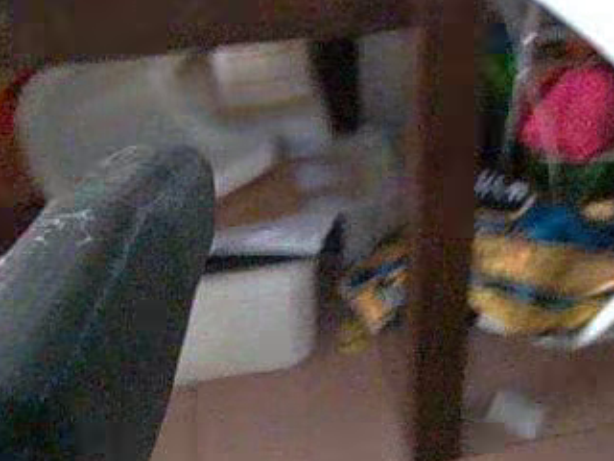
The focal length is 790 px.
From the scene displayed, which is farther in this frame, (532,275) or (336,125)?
(336,125)

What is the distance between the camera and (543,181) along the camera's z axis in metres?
1.07

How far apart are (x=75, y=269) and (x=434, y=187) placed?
0.65 meters

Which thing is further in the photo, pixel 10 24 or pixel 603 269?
pixel 603 269

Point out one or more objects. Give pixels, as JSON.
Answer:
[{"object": "dark table leg", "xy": [448, 185]}]

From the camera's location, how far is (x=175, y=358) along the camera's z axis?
9.3 cm

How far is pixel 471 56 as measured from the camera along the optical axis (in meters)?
0.61

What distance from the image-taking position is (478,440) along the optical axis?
101.1 cm

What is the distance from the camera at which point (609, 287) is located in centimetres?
89.0

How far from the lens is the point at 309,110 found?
3.636ft

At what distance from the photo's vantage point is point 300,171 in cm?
106.2

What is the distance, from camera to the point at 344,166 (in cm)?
107.1

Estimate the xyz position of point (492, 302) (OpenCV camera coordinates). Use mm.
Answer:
(236, 91, 988)

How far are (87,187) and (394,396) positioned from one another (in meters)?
1.02

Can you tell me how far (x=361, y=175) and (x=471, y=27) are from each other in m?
0.47

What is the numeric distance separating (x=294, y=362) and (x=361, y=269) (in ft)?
0.52

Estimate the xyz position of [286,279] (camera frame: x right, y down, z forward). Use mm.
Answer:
(-23, 59, 995)
